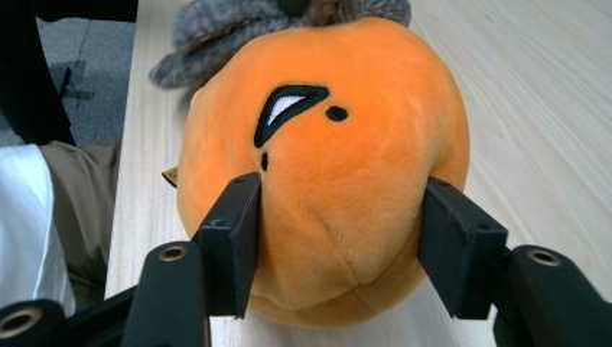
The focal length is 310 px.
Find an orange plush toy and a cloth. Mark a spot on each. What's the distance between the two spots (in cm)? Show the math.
Orange plush toy: at (328, 112), depth: about 8.6 cm
Cloth: at (32, 263), depth: about 21.7 cm
Difference in the image plane: about 21.2 cm
Depth difference = 21.7 - 8.6 = 13.1 cm
Distance = sqrt(difference in the image plane^2 + depth difference^2) = sqrt(21.2^2 + 13.1^2) = 24.9 cm
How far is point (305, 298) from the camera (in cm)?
8.4
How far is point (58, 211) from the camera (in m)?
0.246
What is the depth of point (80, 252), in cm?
25.2
